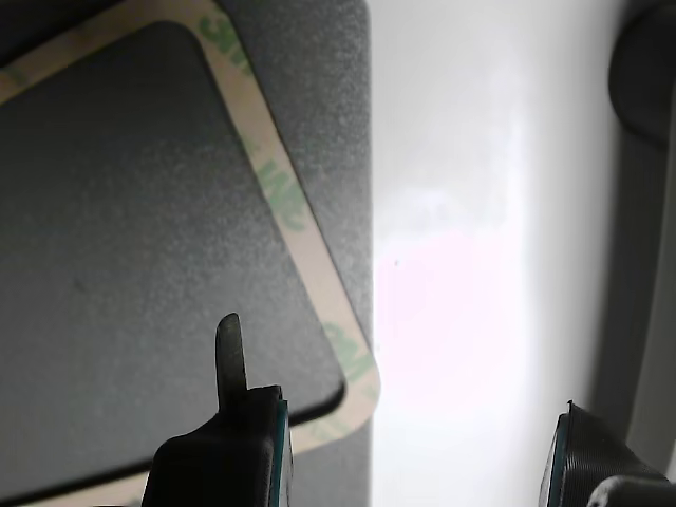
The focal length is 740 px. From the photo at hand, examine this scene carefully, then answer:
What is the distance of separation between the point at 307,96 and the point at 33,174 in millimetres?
90

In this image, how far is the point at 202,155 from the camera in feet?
0.689

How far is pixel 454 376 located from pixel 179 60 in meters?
0.138

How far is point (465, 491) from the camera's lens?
0.876 ft

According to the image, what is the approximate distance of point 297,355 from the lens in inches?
9.30

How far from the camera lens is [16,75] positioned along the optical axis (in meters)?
0.191

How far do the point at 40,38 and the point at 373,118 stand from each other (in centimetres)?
10.7

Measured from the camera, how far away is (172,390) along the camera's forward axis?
9.44 inches

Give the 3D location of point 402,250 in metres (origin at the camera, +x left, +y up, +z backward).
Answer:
(-0.016, 0.006, -0.227)

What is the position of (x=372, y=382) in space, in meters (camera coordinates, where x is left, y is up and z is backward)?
(-0.007, -0.037, -0.240)

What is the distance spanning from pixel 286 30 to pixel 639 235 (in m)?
0.134

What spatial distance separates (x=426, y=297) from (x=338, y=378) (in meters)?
0.040

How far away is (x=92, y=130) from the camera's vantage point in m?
0.204

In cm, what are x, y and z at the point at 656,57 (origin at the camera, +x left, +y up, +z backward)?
(-9.1, 6.3, -18.8)

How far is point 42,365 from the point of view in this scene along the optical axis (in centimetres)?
23.3

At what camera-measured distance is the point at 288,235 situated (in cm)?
21.9

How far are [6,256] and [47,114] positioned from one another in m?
0.051

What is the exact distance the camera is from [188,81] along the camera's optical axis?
200 millimetres
